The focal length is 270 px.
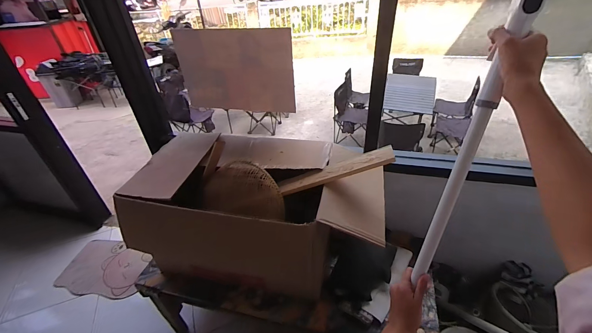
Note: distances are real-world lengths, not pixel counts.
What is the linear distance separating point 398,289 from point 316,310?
1.959ft

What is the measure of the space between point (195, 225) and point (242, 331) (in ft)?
2.256

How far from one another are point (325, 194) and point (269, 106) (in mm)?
466

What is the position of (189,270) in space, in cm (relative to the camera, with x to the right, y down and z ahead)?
(-43.5, 42.8, 112.6)

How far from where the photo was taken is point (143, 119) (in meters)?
1.279

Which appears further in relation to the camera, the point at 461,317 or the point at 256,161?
the point at 461,317

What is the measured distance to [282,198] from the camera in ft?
3.042

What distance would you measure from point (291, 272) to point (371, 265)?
1.034 feet

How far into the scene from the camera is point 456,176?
446 millimetres

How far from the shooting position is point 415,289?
49.9 centimetres

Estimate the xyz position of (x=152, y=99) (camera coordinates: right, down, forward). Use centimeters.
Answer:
(-67.1, -31.3, 128.6)

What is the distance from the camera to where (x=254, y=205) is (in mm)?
899

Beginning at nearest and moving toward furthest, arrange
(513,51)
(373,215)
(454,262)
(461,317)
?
(513,51)
(373,215)
(461,317)
(454,262)

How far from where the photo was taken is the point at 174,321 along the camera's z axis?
1.349 metres

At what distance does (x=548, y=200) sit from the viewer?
1.016ft

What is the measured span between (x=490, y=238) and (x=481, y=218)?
9.6 centimetres

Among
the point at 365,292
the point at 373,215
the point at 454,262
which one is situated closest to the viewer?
the point at 373,215

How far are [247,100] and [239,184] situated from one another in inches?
16.01

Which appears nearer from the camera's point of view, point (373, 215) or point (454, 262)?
point (373, 215)

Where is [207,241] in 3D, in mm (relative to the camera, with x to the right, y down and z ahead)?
(-358, 302, 1113)

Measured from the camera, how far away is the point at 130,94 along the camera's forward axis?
47.80 inches

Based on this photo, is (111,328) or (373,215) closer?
(373,215)

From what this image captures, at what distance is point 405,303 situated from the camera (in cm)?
49.4
